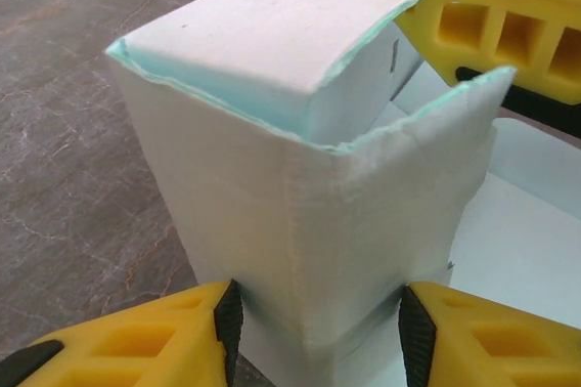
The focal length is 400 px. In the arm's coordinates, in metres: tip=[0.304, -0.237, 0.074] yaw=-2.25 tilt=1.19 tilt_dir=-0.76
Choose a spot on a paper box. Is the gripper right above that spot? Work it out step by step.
Paper box: at (292, 182)
Going straight down, the gripper lands at: (321, 300)
Offset right in the image ≈ -0.013 m
Offset up in the image ≈ -0.003 m
Image right, in the arm's axes = (cos(yaw), sin(yaw)) = (cos(-2.25), sin(-2.25)) = (-0.628, -0.778)
Image up, in the arm's axes = (-sin(yaw), cos(yaw)) = (0.778, -0.628)
Move = offset right × image right + offset up × image up = -0.013 × (-0.628, -0.778) + (-0.003) × (0.778, -0.628) = (0.006, 0.012) m
Target = tip + move = (0.304, -0.237) + (0.006, 0.012) = (0.310, -0.225) m
Length of the move = √(0.006² + 0.012²) = 0.013 m
Lined up (within 0.02 m)? 0.013 < 0.02, so yes
